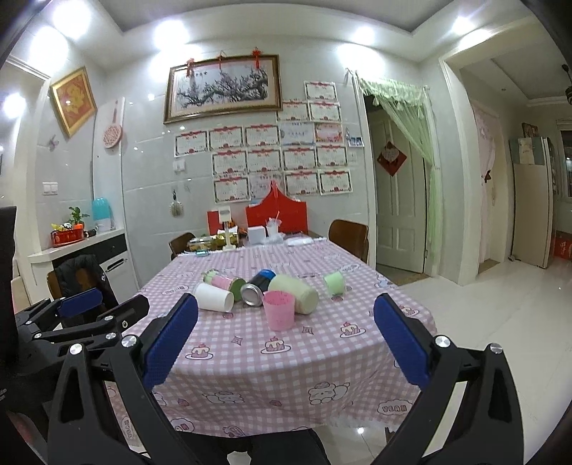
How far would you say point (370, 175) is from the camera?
5.799 feet

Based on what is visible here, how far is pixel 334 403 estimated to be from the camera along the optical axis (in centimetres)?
33.5

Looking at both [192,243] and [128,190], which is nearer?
[192,243]

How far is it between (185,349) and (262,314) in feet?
0.659

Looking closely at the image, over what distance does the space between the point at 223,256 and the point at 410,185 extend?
85.56 inches

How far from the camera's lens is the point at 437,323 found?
1283 millimetres

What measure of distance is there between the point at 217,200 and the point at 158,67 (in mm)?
1419

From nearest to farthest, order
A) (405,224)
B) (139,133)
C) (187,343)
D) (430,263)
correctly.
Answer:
(187,343), (139,133), (430,263), (405,224)

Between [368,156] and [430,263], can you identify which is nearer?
[368,156]

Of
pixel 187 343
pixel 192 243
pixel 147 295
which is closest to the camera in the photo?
pixel 187 343

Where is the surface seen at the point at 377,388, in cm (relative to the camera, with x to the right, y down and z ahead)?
(19.5, 32.8, 35.2)

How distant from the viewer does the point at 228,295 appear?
1.670 feet

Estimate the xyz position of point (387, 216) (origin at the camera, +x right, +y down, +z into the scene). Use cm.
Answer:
(127.4, -21.4, 253.1)

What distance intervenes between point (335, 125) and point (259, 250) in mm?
1254

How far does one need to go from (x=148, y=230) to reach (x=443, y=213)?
2847 mm

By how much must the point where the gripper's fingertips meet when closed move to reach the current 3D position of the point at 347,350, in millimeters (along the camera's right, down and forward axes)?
(108, 169, 209)

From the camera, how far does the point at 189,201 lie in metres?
1.574

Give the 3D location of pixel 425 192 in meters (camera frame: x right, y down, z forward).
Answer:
(1.539, -0.452, 2.044)

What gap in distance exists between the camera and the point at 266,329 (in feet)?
1.412

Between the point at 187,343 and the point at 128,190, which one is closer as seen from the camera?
the point at 187,343

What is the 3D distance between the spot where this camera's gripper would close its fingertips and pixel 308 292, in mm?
349

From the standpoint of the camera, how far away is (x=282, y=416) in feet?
1.132

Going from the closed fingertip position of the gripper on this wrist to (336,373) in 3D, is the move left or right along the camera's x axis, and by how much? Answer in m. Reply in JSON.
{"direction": "right", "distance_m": 0.090}

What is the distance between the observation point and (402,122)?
1.701 metres

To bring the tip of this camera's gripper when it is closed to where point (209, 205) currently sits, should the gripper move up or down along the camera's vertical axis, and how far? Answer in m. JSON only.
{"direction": "up", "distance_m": 0.249}

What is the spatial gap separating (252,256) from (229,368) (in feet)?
2.316

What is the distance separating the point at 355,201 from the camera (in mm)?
1785
